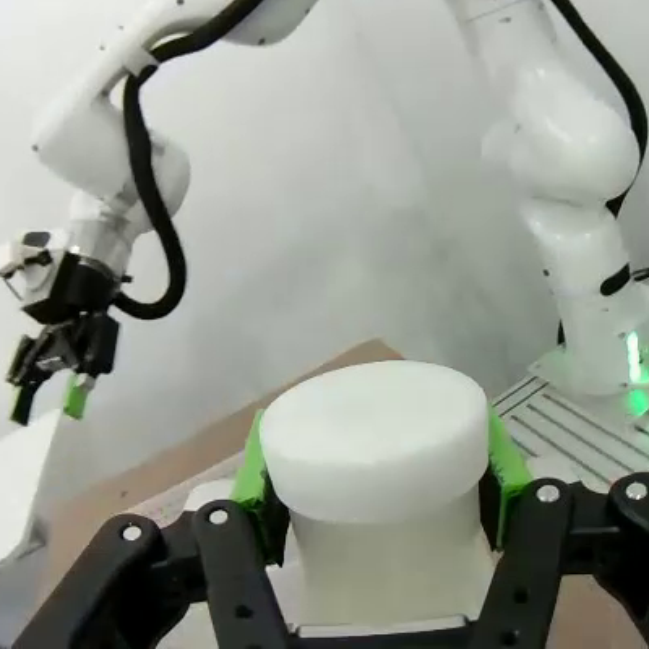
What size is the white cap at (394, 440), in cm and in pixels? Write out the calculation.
Real size ≈ 4.6 cm
Opposite edges: (265, 458), (487, 428)
Apparent size = √((487 - 265)² + (458 - 428)²) = 224 px
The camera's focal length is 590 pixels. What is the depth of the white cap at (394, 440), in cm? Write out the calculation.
Depth = focal length · real size / apparent size = 590 · 4.6 / 224 = 12.1 cm
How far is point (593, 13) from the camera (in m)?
1.429
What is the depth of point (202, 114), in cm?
129.8
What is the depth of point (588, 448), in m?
0.694
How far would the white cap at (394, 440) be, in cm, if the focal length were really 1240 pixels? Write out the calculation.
Depth = focal length · real size / apparent size = 1240 · 4.6 / 224 = 25.5 cm
